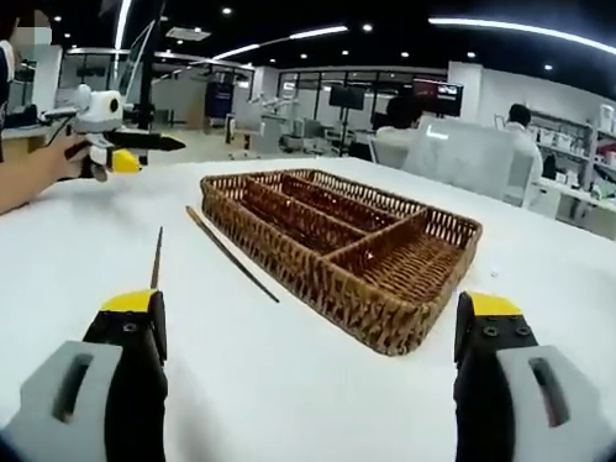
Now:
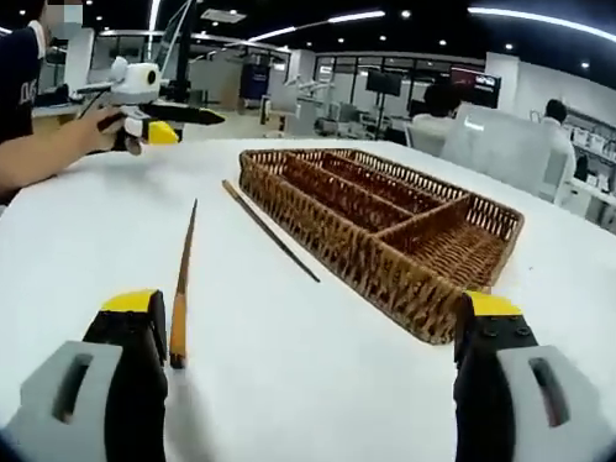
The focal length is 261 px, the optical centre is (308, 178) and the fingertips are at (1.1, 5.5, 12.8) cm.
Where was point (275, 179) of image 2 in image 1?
[234, 206]
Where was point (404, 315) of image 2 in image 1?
[360, 329]
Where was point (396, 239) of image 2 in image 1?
[349, 258]
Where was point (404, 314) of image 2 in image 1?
[359, 328]
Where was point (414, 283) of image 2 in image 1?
[364, 302]
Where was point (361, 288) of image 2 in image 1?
[318, 306]
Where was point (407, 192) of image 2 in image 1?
[364, 210]
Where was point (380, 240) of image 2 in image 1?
[331, 262]
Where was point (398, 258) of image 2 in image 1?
[346, 279]
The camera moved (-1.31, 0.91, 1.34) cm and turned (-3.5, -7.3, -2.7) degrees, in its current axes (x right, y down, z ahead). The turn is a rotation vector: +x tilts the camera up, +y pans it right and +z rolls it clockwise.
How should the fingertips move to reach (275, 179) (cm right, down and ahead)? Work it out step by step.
Match in image 1: (234, 206)
Lens distortion: small
With the camera's turn undone = (234, 206) rotated by (3.5, 7.3, 2.7) degrees = (268, 187)
Shift in y = 187 - 179 = 8 px, too small to triangulate
Depth ~ 28.9 cm
Right of the camera = (x - centre x) * depth / focal length = (275 - 308) * 28.9 / 261 = -3.7 cm
Down from the camera = (y - centre y) * depth / focal length = (179 - 178) * 28.9 / 261 = 0.1 cm
From the fingertips = (right, down, depth) - fingertips = (-3.7, 0.1, 28.9) - (1.1, 5.5, 12.8) = (-4.8, -5.4, 16.1) cm
Between the fingers? no
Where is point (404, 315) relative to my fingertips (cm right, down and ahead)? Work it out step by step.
Match in image 1: (360, 329)
Lens distortion: too large to triangulate
Depth ~ 16.1 cm
Right of the camera ~ 7.0 cm
Down from the camera ~ 10.0 cm
From the fingertips = (right, down, depth) - fingertips = (7.0, 10.0, 16.1) - (1.1, 5.5, 12.8) = (5.9, 4.5, 3.3) cm
Between the fingers? no
